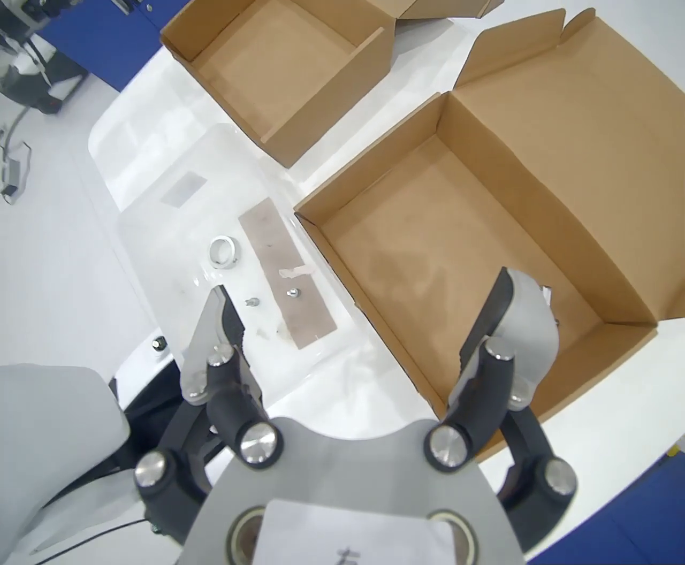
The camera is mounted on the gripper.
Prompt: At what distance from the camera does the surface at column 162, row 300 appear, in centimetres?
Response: 29.9 cm

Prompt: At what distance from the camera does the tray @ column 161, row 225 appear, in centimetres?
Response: 34.7 cm

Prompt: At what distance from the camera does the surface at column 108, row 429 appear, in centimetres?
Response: 33.2 cm

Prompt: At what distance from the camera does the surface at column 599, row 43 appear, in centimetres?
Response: 30.2 cm

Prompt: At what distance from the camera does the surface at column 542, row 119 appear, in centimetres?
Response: 27.3 cm

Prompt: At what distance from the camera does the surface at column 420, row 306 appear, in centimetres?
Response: 31.9 cm

